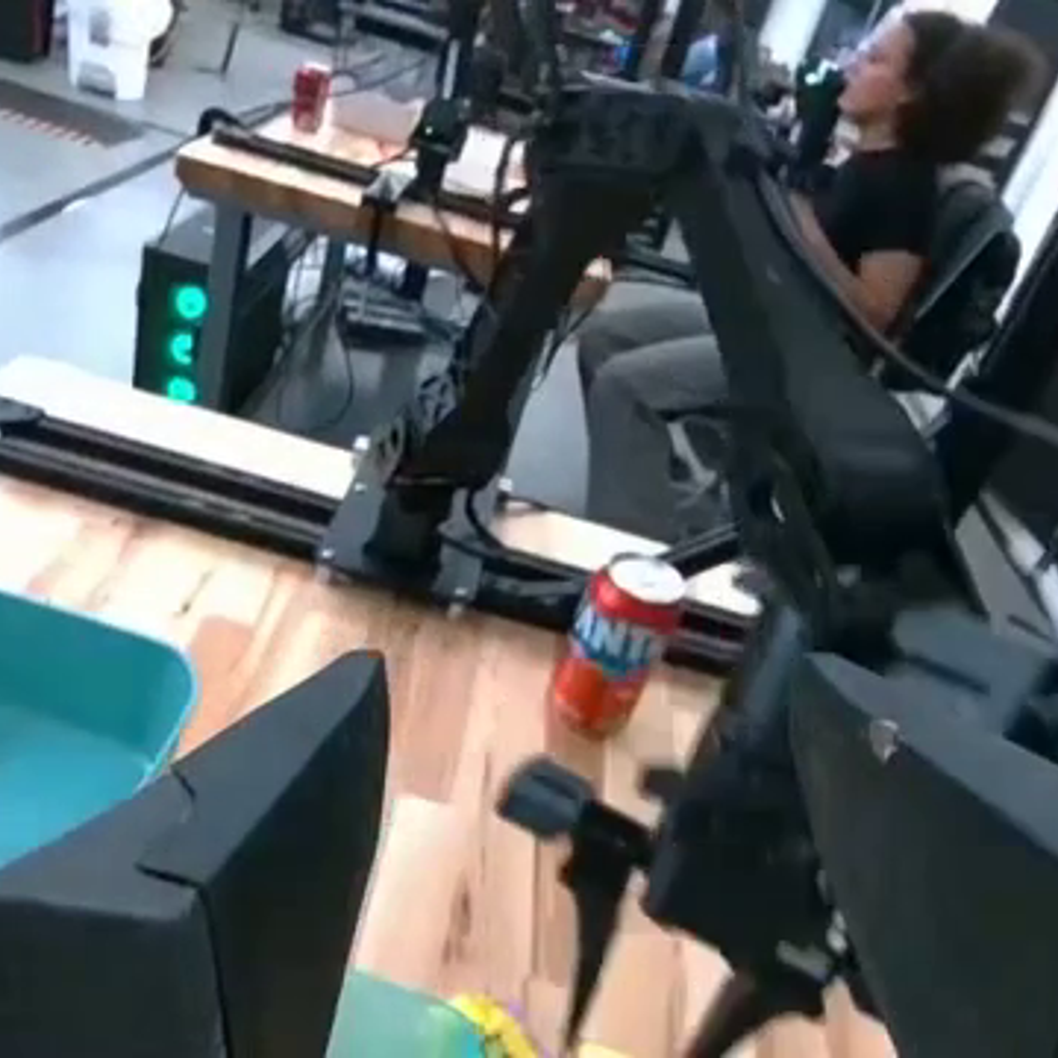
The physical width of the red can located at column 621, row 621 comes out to 6 centimetres.
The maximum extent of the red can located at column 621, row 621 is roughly 13 centimetres.
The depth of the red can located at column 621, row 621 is 62 centimetres.
